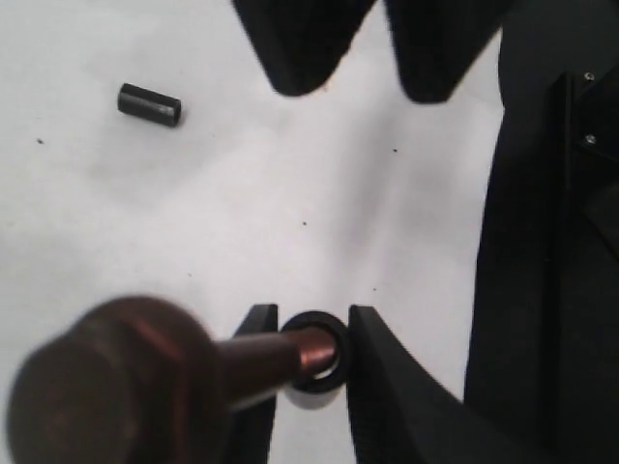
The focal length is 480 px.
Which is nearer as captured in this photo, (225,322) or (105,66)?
(225,322)

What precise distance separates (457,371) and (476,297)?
0.046 meters

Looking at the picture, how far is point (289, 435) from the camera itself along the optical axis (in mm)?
229

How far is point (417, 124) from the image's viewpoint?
33.6cm

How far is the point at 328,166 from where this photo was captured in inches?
11.91

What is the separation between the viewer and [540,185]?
1.101 feet

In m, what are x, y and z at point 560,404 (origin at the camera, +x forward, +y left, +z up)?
(0.266, -0.138, -0.107)

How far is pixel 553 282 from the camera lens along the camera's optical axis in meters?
0.301

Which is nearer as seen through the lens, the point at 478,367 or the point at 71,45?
the point at 478,367

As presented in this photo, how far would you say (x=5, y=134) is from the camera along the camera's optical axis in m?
0.262

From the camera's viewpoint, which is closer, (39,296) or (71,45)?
(39,296)

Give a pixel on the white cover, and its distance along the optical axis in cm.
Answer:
(194, 214), 26.7 cm

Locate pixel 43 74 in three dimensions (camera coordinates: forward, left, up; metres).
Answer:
(0.283, 0.157, 0.080)

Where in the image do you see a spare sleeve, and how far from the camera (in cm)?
(150,102), 27.6 cm

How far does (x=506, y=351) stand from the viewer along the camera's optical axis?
273 millimetres

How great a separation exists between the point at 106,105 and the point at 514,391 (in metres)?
0.283

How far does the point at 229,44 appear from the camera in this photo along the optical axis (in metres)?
0.328

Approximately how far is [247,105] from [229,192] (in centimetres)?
6.5

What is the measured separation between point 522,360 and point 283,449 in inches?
5.65
